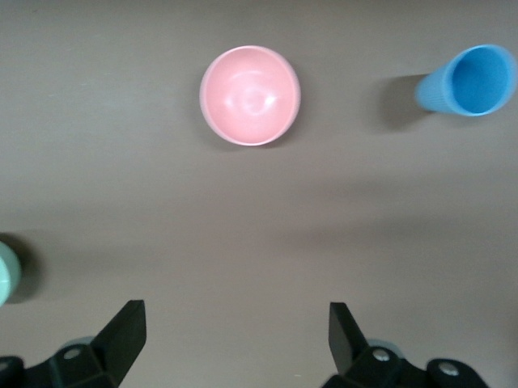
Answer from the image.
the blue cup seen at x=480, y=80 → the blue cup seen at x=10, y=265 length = 77.0 cm
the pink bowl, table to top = 4.8 cm
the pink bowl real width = 14.1 cm
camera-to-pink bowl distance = 48.1 cm
